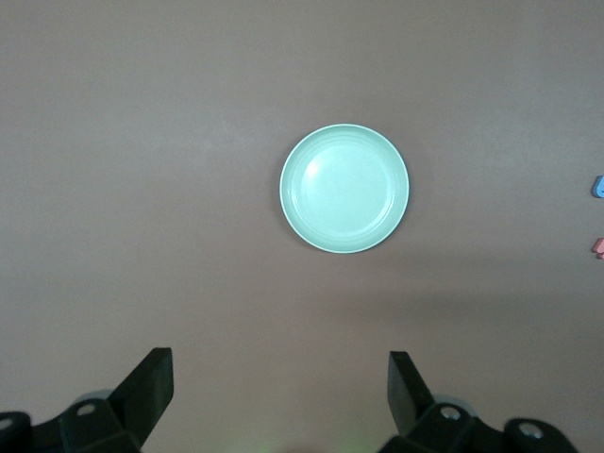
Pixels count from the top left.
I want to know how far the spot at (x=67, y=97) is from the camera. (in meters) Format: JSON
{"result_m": 0.588}
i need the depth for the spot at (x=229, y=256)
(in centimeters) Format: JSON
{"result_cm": 60.9}
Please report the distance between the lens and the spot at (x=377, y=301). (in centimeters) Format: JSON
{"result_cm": 60.9}
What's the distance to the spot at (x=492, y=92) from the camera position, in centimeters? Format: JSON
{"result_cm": 56.5}
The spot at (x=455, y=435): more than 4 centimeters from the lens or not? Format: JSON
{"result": true}
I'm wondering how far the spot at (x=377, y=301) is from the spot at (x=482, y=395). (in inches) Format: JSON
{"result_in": 9.8}
